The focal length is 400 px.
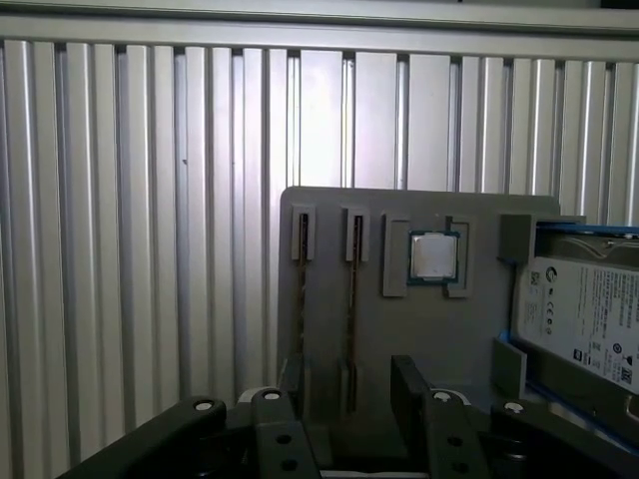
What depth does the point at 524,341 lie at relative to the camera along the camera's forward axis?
0.271m

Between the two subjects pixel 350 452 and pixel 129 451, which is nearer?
pixel 129 451

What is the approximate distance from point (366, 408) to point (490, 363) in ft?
0.323

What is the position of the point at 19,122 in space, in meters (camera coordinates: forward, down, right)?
(0.269, -0.084, -0.207)

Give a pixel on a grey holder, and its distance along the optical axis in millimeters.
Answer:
[418,329], 288 millimeters

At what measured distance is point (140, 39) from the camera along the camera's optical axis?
0.269 meters

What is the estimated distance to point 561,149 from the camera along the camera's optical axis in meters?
0.294

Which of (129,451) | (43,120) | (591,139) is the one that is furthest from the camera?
(591,139)

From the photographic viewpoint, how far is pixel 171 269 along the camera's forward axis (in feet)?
0.927

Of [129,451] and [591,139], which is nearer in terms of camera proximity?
[129,451]

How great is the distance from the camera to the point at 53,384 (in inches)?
11.12

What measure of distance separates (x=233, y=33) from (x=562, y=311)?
0.923 ft

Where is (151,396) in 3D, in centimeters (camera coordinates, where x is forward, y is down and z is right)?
(28.8, 11.2, -12.4)

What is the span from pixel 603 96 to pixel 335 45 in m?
0.206

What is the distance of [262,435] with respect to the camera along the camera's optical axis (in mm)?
89

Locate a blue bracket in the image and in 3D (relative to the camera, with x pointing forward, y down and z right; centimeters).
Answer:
(590, 230), at (21.9, -0.8, 15.2)

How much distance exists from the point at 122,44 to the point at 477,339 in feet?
1.080

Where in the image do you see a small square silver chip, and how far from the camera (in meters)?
[435, 256], 0.274 meters

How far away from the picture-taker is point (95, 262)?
0.279 metres

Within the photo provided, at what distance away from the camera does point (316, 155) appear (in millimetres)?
283
